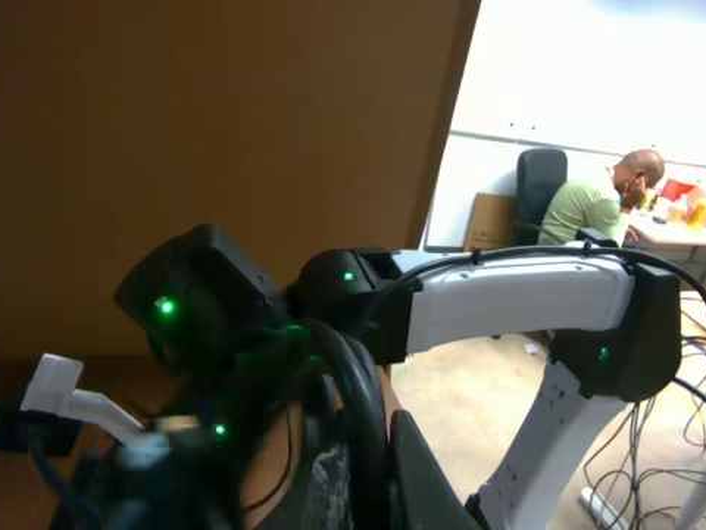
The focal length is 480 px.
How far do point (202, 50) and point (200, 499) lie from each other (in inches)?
25.64

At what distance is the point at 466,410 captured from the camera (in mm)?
2260

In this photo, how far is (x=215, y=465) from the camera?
0.291m

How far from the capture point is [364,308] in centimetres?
30.3

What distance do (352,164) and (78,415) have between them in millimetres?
660

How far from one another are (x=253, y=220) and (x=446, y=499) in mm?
831

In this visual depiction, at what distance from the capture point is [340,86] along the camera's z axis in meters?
0.790

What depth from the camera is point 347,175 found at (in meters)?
0.864

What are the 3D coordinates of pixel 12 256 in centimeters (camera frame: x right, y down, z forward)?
(-54.8, -1.3, 79.9)

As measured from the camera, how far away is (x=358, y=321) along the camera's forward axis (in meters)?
0.302

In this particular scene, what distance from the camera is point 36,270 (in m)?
0.815

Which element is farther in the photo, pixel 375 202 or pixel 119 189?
pixel 375 202

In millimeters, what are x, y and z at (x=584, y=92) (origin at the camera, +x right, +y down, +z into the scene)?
(1319, -984, 2626)

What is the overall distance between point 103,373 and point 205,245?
2.329 ft

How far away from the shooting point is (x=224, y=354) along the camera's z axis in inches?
11.69

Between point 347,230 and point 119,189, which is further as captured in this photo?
point 347,230

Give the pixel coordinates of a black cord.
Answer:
[358,405]

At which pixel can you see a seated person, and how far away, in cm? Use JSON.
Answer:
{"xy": [602, 199], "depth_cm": 223.7}
